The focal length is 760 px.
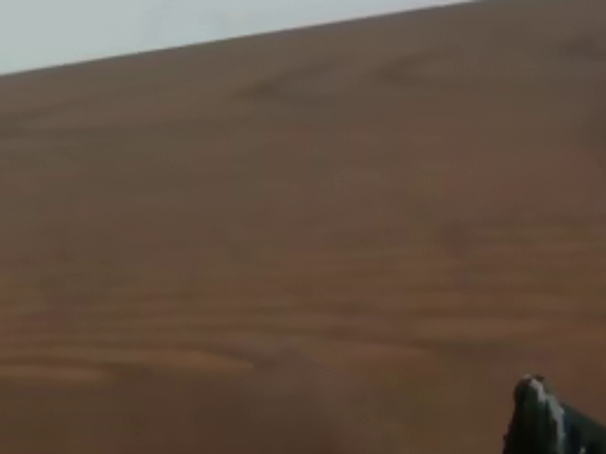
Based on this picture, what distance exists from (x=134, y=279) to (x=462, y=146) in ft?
0.615

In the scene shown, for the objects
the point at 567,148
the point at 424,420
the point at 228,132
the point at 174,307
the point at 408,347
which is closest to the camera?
the point at 424,420

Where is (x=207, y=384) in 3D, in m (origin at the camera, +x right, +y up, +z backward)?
(-0.037, -0.060, -0.294)

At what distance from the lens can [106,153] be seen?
442mm

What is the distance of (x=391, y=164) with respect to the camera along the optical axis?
0.410 meters

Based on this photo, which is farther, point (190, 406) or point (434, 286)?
point (434, 286)

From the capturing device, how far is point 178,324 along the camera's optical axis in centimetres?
32.2

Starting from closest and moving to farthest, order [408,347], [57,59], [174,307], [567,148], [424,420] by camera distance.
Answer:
[424,420], [408,347], [174,307], [567,148], [57,59]

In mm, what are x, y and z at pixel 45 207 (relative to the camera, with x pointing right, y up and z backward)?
(-140, 10, -399)

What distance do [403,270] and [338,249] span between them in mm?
31

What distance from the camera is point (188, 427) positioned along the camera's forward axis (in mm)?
279

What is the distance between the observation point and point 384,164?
0.411 metres

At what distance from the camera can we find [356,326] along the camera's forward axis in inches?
12.50

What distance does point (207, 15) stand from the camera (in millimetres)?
579

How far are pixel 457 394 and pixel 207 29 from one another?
1.270ft

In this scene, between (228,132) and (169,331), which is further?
(228,132)

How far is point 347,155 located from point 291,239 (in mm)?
78

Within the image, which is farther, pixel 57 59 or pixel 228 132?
pixel 57 59

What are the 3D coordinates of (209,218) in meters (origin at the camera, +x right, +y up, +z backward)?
(-0.048, 0.004, -0.383)

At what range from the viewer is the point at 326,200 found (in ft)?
1.272

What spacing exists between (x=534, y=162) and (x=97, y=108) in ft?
0.876

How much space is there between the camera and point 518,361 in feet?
0.982

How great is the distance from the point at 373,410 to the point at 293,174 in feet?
0.524
